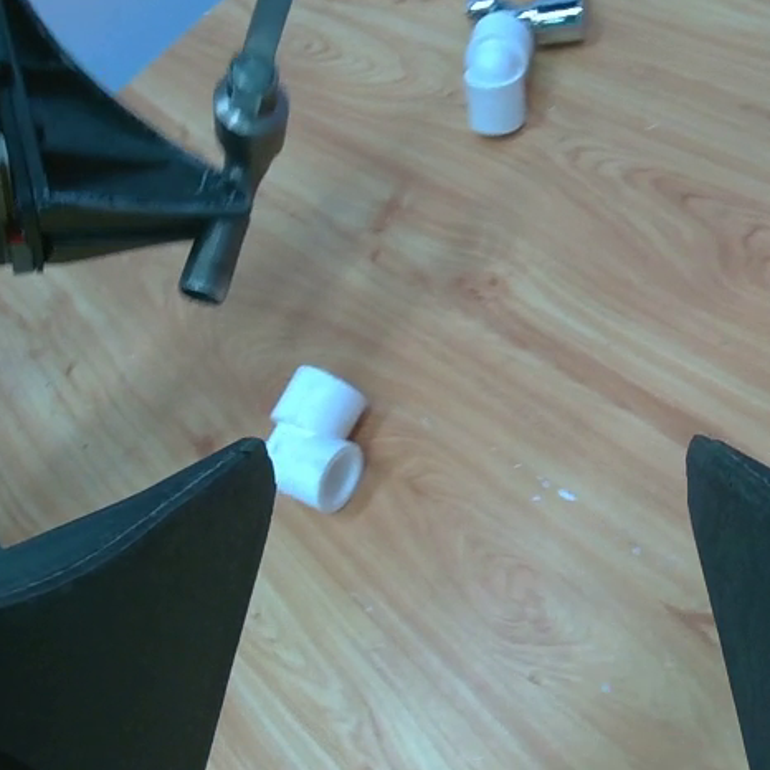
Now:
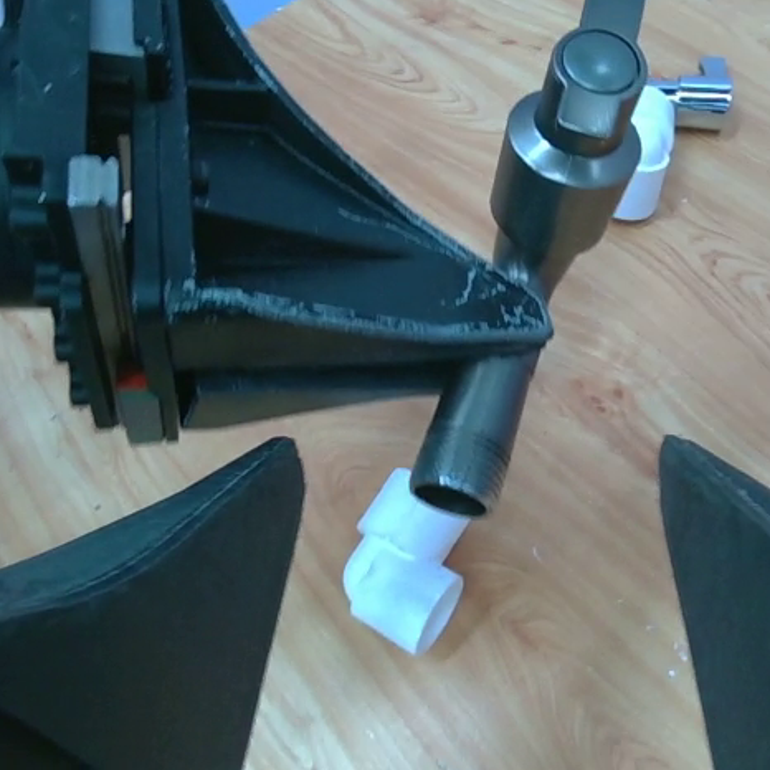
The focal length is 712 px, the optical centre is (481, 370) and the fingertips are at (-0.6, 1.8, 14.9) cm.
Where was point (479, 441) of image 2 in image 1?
[212, 263]
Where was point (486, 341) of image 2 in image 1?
[213, 212]
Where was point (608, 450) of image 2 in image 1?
[485, 330]
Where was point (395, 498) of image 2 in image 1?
[296, 389]
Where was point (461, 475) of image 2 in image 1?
[202, 280]
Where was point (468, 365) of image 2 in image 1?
[207, 226]
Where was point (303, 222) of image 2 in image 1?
[103, 149]
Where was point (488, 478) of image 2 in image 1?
[218, 281]
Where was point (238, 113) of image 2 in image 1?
[55, 83]
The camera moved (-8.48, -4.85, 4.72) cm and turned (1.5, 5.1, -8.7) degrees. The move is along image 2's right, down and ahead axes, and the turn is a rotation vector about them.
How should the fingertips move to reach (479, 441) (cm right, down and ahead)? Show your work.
In image 1: (212, 263)
Lens distortion: small
With the camera's turn undone = (212, 263) rotated by (-1.5, -5.1, 8.7) degrees = (157, 233)
Shift in x = 157 - 479 = -322 px
Pixels from centre = 157 - 481 = -324 px
Depth = (focal length * move right - pixels from centre * move ahead) / shift = (712 * (-8.48) - (-324) * 4.72) / (-322) = (-6037.76 - (-1529.28)) / (-322) = -4508.48 / (-322) = 14.0 cm
Right of the camera = (x - centre x) * depth / focal length = (479 - 481) * 14.0 / 712 = 0.0 cm
Down from the camera = (y - centre y) * depth / focal length = (441 - 370) * 14.0 / 712 = 1.4 cm
Offset = (right, down, depth) - fingertips = (0.0, 1.4, 14.0) - (-0.6, 1.8, 14.9) = (0.6, -0.4, -0.9) cm
Would closing now pinch that exact spot? yes
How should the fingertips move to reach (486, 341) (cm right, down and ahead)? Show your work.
In image 1: (213, 212)
Lens distortion: small
With the camera's turn undone = (213, 212) rotated by (-1.5, -5.1, 8.7) degrees = (167, 181)
Shift in x = 167 - 486 = -319 px
Pixels from centre = 167 - 481 = -314 px
Depth = (focal length * move right - pixels from centre * move ahead) / shift = (712 * (-8.48) - (-314) * 4.72) / (-319) = (-6037.76 - (-1482.08)) / (-319) = -4555.68 / (-319) = 14.3 cm
Right of the camera = (x - centre x) * depth / focal length = (486 - 481) * 14.3 / 712 = 0.1 cm
Down from the camera = (y - centre y) * depth / focal length = (341 - 370) * 14.3 / 712 = -0.6 cm
Offset = (right, down, depth) - fingertips = (0.1, -0.6, 14.3) - (-0.6, 1.8, 14.9) = (0.7, -2.4, -0.6) cm
Would closing now pinch that exact spot? no
